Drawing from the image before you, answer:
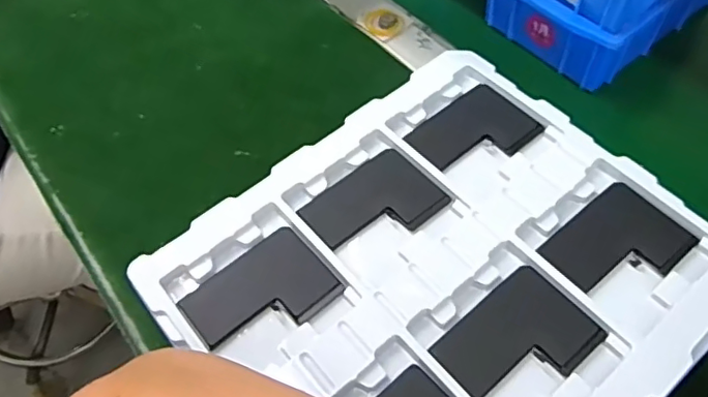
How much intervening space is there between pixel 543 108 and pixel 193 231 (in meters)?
0.281

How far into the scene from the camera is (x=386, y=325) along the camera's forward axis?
36.1cm

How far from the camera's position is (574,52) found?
1.541 feet

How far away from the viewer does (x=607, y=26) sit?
0.436m

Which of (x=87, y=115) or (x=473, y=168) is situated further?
(x=87, y=115)

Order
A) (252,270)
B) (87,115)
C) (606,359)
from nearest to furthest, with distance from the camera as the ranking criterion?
1. (606,359)
2. (252,270)
3. (87,115)

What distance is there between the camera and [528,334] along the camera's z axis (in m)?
0.362

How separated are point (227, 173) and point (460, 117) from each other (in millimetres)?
189

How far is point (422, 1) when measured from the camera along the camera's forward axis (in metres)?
0.600

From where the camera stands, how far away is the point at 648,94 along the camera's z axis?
0.640m

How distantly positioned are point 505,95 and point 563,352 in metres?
0.210

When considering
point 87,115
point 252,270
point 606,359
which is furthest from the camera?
point 87,115

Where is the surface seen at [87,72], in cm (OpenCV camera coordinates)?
(-24.2, -11.4, 52.9)

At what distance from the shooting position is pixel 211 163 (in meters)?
0.464

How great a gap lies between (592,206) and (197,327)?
282 millimetres

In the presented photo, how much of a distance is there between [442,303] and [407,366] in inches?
1.80

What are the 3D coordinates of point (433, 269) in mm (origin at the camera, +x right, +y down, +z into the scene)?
(52, 47, 382)

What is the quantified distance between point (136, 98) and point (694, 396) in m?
0.471

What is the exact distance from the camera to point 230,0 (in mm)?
570

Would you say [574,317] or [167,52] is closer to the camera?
[574,317]

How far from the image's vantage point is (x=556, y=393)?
0.339 metres

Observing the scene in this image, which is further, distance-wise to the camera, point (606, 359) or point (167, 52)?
point (167, 52)

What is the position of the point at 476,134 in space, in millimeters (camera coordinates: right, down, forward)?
(95, -49, 450)
